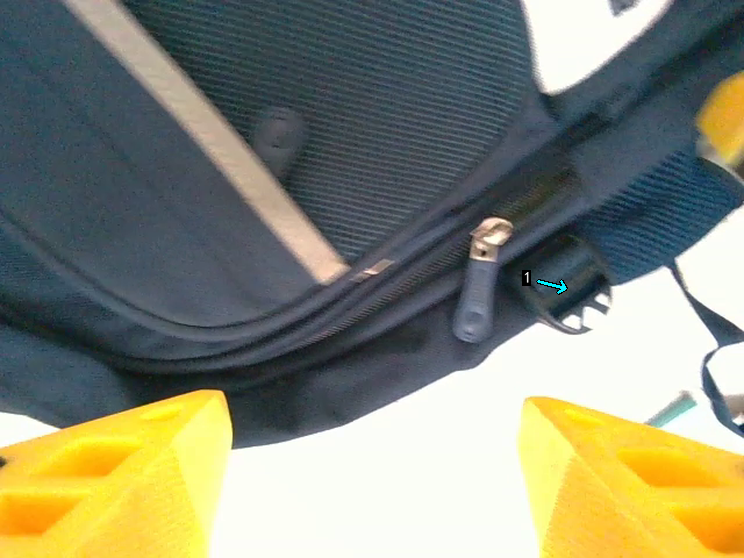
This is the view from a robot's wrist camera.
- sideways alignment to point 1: 7.0 cm right
